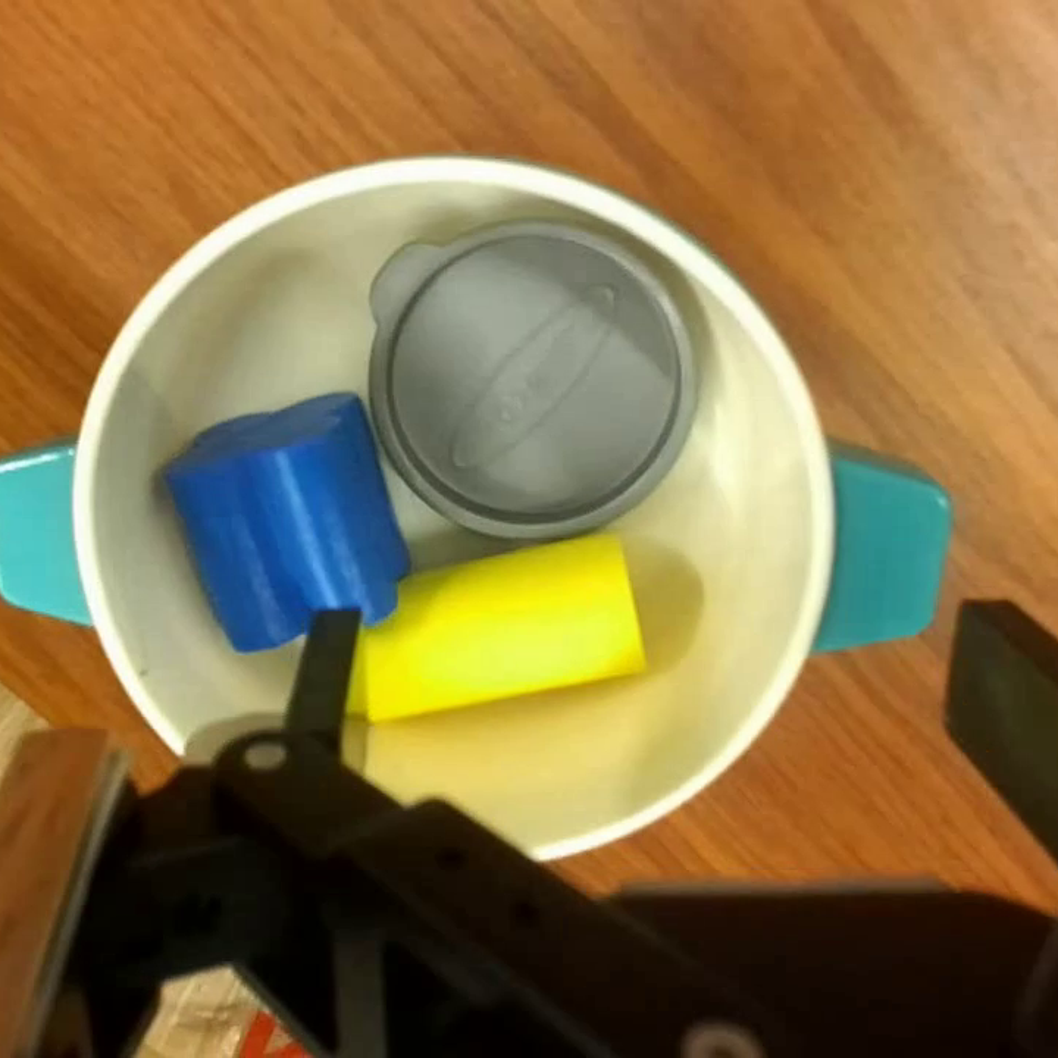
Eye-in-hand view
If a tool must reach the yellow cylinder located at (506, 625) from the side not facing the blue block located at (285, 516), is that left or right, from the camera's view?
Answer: right
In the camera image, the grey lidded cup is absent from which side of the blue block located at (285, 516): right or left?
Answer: left
